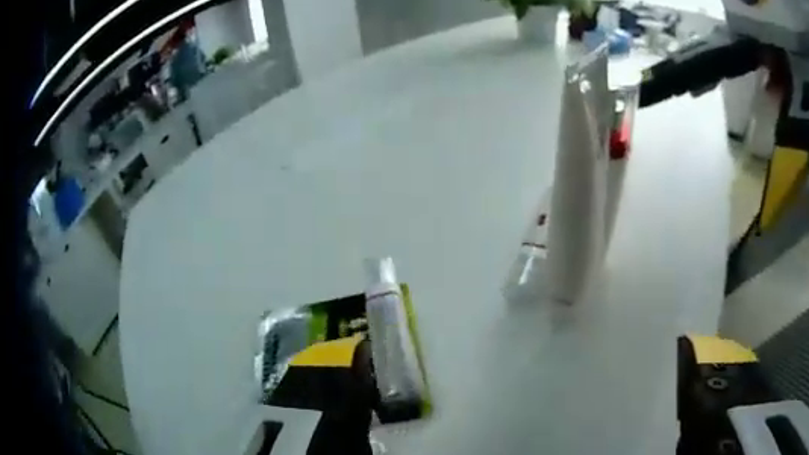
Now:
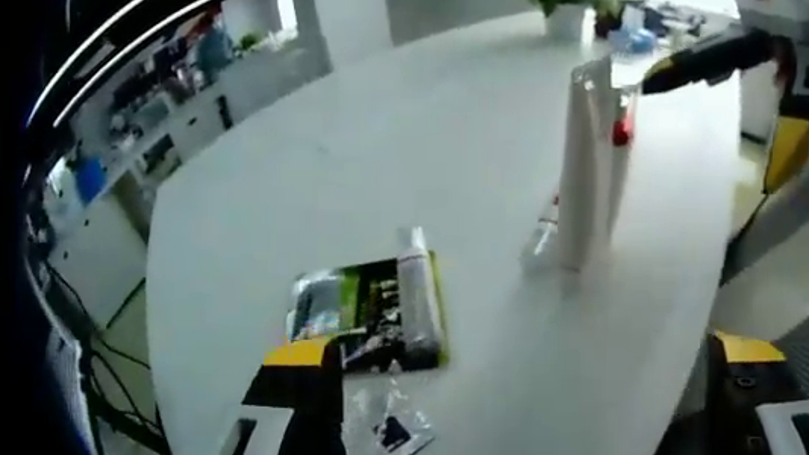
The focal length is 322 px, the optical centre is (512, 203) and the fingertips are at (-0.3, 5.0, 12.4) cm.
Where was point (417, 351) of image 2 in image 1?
[394, 403]
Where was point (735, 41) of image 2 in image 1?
[721, 49]
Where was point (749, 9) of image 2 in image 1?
[738, 15]
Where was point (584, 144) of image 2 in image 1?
[579, 156]
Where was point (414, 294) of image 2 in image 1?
[385, 336]
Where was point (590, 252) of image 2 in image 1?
[586, 282]
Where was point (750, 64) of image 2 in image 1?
[738, 73]
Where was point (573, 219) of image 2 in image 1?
[566, 244]
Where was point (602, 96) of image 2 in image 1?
[599, 98]
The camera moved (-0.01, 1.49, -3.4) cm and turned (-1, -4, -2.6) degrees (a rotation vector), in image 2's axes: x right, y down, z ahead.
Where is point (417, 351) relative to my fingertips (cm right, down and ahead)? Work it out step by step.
In image 1: (394, 403)
Lens distortion: too large to triangulate
Depth by eye ≈ 20.5 cm
Right of the camera ≈ -6.8 cm
Down from the camera ≈ 10.5 cm
Offset = (right, down, depth) − fingertips = (-6.8, 10.5, 20.5) − (-0.3, 5.0, 12.4) = (-6.5, 5.5, 8.1) cm
Would the fingertips close on that exact spot? no
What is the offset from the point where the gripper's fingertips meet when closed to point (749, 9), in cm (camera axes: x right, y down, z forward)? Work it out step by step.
In image 1: (738, 15)
Lens distortion: too large to triangulate
Depth by eye ≈ 15.9 cm
Right of the camera ≈ 17.8 cm
Down from the camera ≈ -14.6 cm
Offset = (right, down, depth) − fingertips = (17.8, -14.6, 15.9) − (-0.3, 5.0, 12.4) = (18.1, -19.6, 3.5) cm
Would the fingertips close on that exact spot? no
